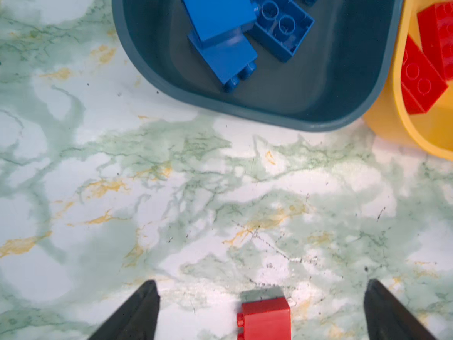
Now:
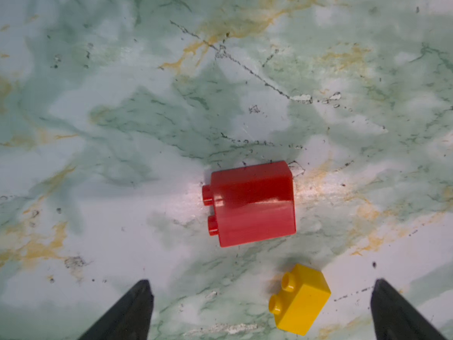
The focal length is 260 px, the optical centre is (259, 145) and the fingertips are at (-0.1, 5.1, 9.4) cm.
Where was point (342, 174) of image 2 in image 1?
[319, 306]
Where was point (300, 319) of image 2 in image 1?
out of view
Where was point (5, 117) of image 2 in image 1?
[134, 268]
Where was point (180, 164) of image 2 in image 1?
[223, 297]
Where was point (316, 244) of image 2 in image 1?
out of view
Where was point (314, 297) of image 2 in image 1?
out of view
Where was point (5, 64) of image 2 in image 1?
[144, 240]
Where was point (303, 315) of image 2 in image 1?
out of view
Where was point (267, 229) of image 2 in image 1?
out of view
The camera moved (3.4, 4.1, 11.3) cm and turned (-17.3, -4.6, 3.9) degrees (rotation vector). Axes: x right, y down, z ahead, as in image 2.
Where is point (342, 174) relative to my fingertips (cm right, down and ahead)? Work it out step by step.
Same point in image 1: (319, 306)
Lens distortion: small, but non-square pixels can throw off triangulation
Depth ≈ 14.2 cm
Right of the camera = (x - centre x) * depth / focal length = (342 - 259) * 14.2 / 260 = 4.5 cm
Down from the camera = (y - centre y) * depth / focal length = (174 - 145) * 14.2 / 260 = 1.6 cm
Offset = (right, down, depth) - fingertips = (4.5, 1.6, 14.2) - (-0.1, 5.1, 9.4) = (4.6, -3.5, 4.8) cm
Would the fingertips close on that exact spot? no
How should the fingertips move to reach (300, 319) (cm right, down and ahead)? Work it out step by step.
Same point in image 1: out of view, so can't triangulate
Depth ≈ 14.7 cm
Right of the camera ≈ 2.3 cm
Down from the camera ≈ 9.3 cm
Offset = (right, down, depth) - fingertips = (2.3, 9.3, 14.7) - (-0.1, 5.1, 9.4) = (2.4, 4.2, 5.3) cm
Would the fingertips close on that exact spot? no
